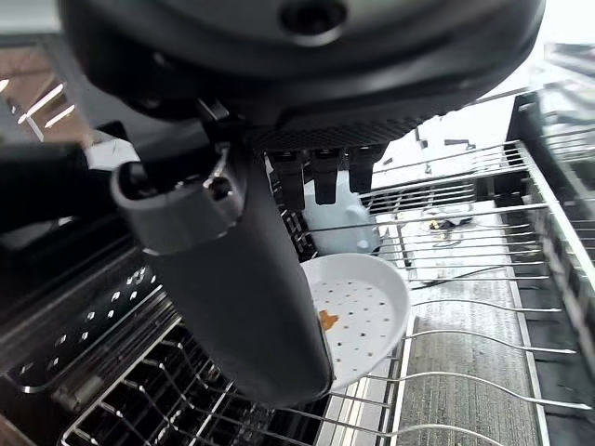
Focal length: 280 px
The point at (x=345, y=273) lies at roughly 37 cm from the camera.
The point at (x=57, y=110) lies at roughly 20 cm from the camera.
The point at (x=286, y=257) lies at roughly 7 cm from the camera.
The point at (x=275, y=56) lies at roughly 4 cm from the camera.
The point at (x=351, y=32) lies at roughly 4 cm from the camera.
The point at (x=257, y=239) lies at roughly 6 cm from the camera.
